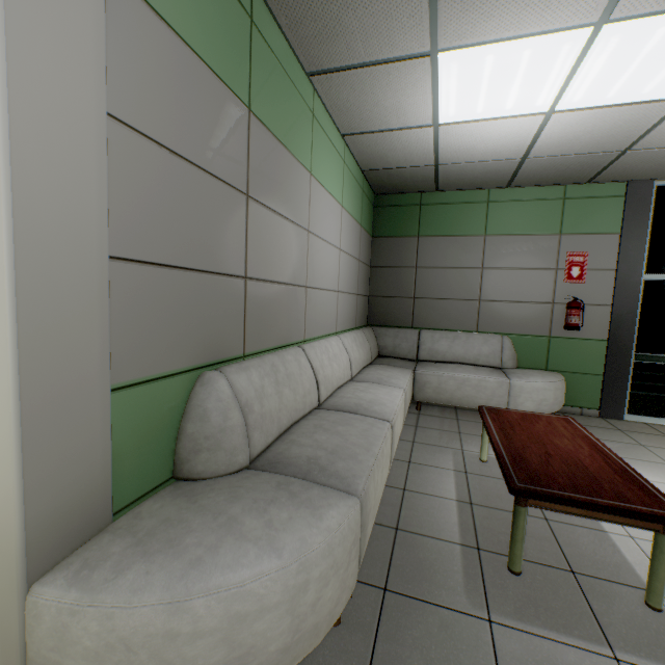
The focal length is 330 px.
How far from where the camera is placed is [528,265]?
496cm

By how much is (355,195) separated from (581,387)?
4.26 metres

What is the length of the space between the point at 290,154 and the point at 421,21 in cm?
117

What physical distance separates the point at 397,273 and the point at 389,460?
372 cm

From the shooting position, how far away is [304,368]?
8.48 feet

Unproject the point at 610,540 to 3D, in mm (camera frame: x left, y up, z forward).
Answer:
(-1829, -1371, 2188)

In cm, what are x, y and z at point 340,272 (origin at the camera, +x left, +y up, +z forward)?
(-9, 72, 402)

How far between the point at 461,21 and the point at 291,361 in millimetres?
2481

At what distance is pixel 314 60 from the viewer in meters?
2.52

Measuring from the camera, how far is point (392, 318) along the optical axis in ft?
18.5

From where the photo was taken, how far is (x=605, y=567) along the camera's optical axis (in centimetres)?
195

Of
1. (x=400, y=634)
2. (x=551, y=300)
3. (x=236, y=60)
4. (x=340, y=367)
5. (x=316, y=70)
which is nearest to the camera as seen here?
(x=400, y=634)

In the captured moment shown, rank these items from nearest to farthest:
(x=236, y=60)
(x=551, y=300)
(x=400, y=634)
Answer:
(x=400, y=634) < (x=236, y=60) < (x=551, y=300)

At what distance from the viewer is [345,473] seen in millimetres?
1706

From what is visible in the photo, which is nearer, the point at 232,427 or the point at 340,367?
the point at 232,427

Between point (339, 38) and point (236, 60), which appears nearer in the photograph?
point (236, 60)

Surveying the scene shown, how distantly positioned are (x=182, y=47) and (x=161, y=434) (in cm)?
174

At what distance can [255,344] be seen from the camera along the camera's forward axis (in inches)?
88.5

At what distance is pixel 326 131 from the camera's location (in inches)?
128

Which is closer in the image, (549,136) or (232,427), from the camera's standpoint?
(232,427)

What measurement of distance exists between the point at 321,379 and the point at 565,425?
2.10 meters

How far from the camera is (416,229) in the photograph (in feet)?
17.8

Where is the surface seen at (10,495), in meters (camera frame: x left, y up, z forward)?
(0.95, -0.48, 0.98)
